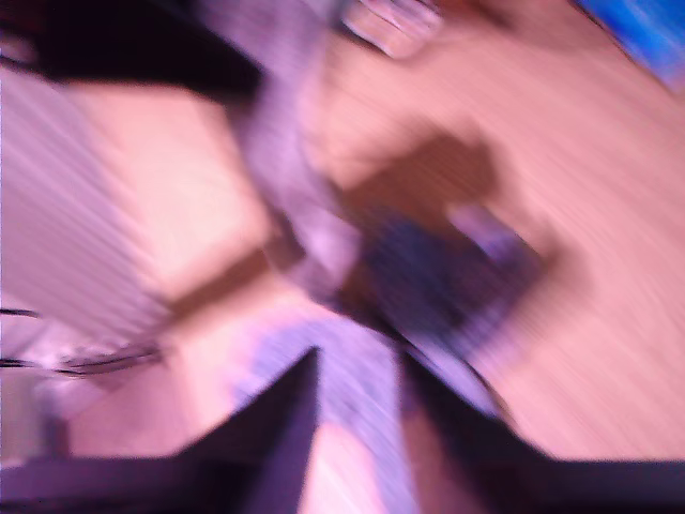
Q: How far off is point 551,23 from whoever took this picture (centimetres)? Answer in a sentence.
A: The estimated depth of point 551,23 from the camera is 42.1 centimetres.
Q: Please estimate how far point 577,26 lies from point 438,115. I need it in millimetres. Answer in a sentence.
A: A string stretched from point 577,26 to point 438,115 would measure 136 millimetres.
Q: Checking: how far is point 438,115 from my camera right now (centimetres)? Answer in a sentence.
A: The distance from the camera to point 438,115 is 41.7 centimetres.
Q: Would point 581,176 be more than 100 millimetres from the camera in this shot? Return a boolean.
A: true
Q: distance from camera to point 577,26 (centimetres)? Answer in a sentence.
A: Point 577,26 sits 40.9 centimetres from the camera.
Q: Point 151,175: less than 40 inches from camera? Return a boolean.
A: true
